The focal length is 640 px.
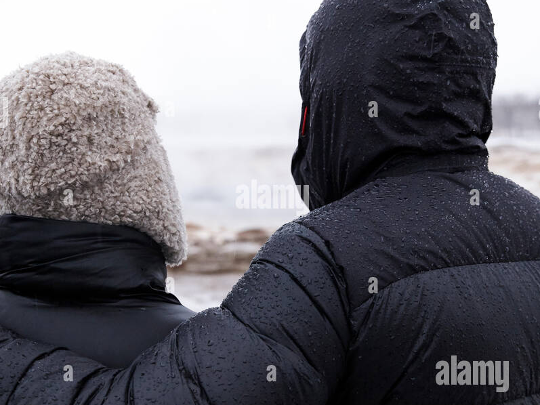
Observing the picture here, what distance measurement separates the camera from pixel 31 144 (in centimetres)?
97

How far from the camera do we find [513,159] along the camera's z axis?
8.79 metres

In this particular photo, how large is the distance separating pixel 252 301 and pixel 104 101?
42 cm

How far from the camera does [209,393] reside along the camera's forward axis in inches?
30.2

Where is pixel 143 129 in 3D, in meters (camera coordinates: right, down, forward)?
(-0.21, -0.12, 1.07)

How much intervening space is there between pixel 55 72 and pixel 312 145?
414 mm

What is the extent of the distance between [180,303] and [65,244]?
23 centimetres

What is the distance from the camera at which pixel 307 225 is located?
847 millimetres

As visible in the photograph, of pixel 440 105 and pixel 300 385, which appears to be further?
pixel 440 105

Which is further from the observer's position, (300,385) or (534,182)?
(534,182)

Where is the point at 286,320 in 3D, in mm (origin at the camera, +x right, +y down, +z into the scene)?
(20, 145, 786)

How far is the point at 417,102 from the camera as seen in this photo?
91 cm

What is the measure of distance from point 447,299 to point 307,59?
0.44 metres

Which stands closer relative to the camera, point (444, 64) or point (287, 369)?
point (287, 369)

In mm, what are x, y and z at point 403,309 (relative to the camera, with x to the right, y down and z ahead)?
(168, 134, 806)

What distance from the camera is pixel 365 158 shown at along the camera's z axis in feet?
3.07

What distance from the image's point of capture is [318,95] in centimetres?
98

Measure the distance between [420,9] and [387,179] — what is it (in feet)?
0.80

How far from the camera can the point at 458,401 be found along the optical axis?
82 centimetres

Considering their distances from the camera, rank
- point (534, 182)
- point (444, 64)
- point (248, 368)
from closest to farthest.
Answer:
point (248, 368) → point (444, 64) → point (534, 182)

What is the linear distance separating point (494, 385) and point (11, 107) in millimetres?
809

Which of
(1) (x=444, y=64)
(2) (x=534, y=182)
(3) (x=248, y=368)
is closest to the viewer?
(3) (x=248, y=368)

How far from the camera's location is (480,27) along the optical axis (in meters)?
0.95
